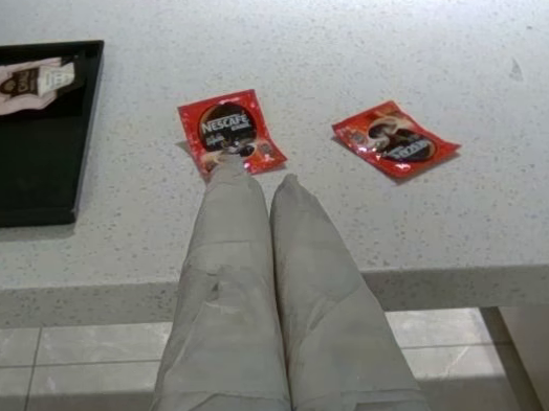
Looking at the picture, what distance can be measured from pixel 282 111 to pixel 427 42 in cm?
18.2

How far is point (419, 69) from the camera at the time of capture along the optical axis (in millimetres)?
620

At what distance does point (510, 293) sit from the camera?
448 mm

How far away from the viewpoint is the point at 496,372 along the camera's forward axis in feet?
4.635

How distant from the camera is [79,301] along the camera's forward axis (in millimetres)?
415

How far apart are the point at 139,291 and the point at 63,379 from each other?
3.423 ft

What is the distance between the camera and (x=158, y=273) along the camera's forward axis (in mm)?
418

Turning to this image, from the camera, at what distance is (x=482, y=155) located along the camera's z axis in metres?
0.521

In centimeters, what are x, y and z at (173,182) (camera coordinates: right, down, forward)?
(-7.4, -1.7, 49.0)

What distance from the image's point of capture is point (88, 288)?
1.342 feet

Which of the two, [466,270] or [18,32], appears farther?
[18,32]

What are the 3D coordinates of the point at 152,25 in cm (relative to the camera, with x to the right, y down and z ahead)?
(-12.4, -18.2, 68.6)

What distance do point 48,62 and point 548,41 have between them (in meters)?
0.462

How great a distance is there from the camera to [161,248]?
0.436 m

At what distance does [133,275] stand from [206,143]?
0.140 metres

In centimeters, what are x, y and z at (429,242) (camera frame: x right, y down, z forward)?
(9.9, 2.4, 44.6)

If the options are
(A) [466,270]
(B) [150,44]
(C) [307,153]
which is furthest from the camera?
(B) [150,44]

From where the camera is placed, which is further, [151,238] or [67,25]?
[67,25]

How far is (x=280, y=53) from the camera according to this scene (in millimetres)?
640

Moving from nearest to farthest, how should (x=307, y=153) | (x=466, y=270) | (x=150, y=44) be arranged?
(x=466, y=270) → (x=307, y=153) → (x=150, y=44)

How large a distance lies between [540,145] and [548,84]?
9.7cm

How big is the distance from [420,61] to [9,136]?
0.364 meters
